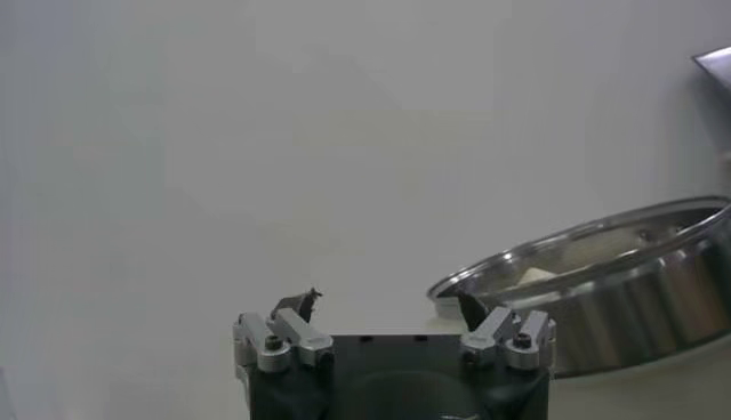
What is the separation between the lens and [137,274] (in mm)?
638

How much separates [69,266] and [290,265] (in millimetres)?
362

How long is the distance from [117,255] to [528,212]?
0.800 m

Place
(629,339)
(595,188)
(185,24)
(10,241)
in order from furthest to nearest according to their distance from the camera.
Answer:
(595,188), (185,24), (10,241), (629,339)

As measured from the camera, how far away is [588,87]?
901 millimetres

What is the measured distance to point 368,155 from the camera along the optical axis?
2.508ft

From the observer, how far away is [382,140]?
776 millimetres

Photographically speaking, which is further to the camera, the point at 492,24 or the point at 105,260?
the point at 492,24

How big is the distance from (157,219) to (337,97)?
0.413m

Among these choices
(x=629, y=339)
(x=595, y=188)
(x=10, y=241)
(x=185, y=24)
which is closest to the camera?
(x=629, y=339)

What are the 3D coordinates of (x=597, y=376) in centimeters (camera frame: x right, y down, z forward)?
(15.3, 10.9, 24.7)

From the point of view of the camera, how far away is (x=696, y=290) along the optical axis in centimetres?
24.3

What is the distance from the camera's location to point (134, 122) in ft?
2.213

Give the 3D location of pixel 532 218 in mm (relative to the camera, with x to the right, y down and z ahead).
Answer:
(359, 15, 813)

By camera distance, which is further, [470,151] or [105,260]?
[470,151]

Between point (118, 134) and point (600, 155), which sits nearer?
point (118, 134)

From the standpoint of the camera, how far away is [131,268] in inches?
25.11

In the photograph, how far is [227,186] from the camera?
2.281 ft

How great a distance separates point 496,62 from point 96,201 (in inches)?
33.81

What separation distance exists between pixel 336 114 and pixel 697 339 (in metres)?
0.657

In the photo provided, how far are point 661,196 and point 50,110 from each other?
1285 millimetres

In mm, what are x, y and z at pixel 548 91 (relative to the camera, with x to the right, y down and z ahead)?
(426, -281, 876)

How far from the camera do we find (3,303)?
588mm
